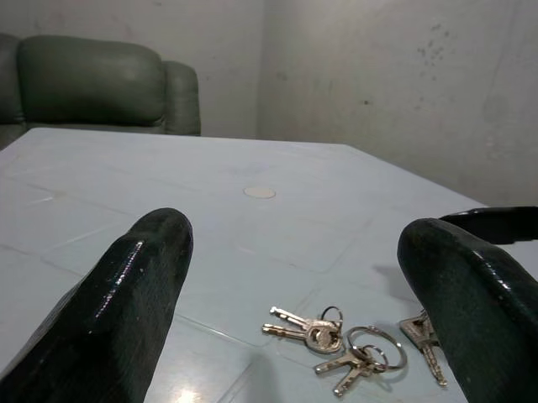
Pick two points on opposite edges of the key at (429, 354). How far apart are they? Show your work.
Actual size ~ 5.5 cm
Edge pixels: (412, 318), (445, 386)
Size in pixels = sqrt((445 - 412)**2 + (386 - 318)**2) = 76 px
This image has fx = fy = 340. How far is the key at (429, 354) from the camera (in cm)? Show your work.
Depth = focal length * actual size / size in pixels = 340 * 5.5 / 76 = 24.6 cm
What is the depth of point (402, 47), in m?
0.89
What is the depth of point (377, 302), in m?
0.28
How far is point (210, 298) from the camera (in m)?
0.26
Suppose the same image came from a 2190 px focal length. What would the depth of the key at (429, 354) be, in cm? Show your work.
Depth = focal length * actual size / size in pixels = 2190 * 5.5 / 76 = 158.5 cm
